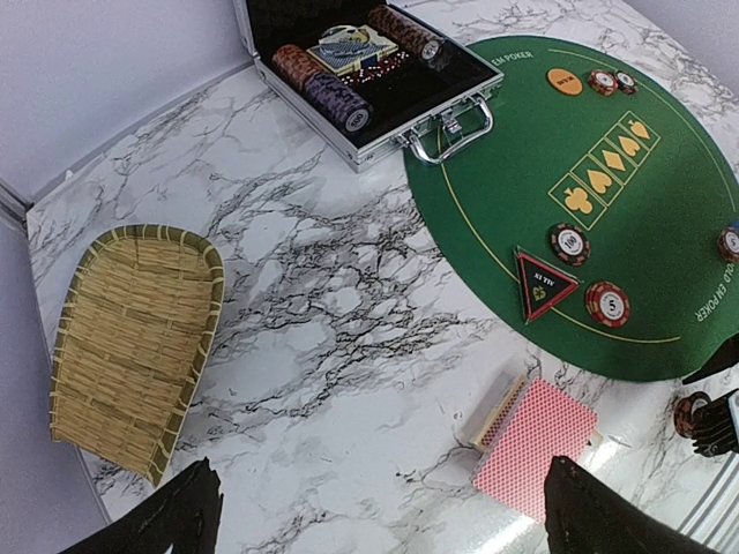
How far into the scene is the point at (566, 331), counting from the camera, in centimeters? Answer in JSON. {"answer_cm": 30.7}
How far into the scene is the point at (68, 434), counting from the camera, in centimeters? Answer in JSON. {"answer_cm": 24.8}
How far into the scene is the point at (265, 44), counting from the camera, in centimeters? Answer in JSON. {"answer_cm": 38.5}
